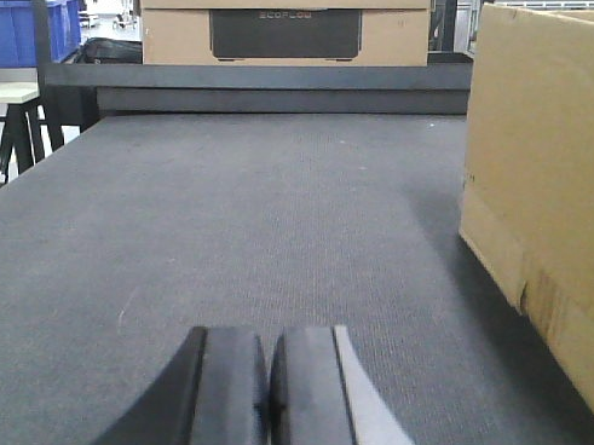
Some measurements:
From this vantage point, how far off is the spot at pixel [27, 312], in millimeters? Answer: 410 mm
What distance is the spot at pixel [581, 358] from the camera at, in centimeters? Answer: 33.8 cm
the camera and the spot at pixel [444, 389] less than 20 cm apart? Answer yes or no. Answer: No
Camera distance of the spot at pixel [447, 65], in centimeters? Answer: 93.0 cm
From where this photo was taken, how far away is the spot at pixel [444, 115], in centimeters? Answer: 93.1 cm
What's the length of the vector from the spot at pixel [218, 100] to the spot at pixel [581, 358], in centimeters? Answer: 72.6 cm
